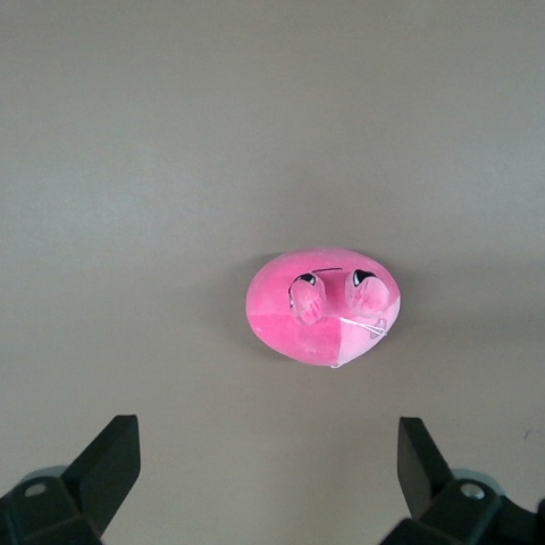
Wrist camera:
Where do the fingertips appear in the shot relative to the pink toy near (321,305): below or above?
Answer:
below
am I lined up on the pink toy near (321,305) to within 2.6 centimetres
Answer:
no
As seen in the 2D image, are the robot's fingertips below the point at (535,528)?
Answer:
no
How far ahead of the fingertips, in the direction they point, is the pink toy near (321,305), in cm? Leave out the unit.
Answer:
30.5
